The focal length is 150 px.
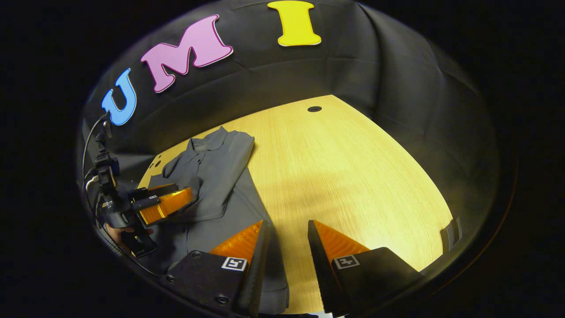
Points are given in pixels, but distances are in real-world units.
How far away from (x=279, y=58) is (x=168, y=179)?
650 mm

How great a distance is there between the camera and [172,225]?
0.239 m

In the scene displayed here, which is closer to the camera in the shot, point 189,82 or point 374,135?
point 374,135

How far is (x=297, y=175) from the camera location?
271 mm

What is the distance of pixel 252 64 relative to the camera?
384 millimetres

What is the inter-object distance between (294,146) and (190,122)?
1.725 feet

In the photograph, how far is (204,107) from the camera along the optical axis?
49.1 cm

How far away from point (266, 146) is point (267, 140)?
32mm

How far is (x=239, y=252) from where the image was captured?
0.080 meters

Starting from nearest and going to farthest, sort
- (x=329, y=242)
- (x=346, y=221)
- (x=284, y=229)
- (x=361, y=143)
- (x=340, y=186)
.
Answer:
(x=329, y=242), (x=346, y=221), (x=284, y=229), (x=340, y=186), (x=361, y=143)

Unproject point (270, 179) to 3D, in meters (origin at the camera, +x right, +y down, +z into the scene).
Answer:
(-0.025, 0.038, 0.283)

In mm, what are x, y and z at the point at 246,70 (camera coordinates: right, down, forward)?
(-131, -377, 401)

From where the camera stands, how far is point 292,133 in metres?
0.389

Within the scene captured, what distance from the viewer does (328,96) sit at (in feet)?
1.805

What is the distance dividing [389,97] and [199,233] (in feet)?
2.541

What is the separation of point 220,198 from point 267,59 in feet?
1.697

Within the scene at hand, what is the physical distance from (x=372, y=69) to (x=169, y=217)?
91.4 cm

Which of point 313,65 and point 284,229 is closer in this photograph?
point 284,229

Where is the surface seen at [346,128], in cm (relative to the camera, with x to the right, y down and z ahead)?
(16.7, -10.2, 34.1)

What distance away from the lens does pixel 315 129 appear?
374 millimetres

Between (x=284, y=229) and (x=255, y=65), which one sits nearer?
(x=284, y=229)

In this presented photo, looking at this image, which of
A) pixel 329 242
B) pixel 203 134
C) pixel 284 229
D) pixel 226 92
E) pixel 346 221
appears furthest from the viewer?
pixel 203 134

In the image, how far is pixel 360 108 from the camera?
0.551 metres
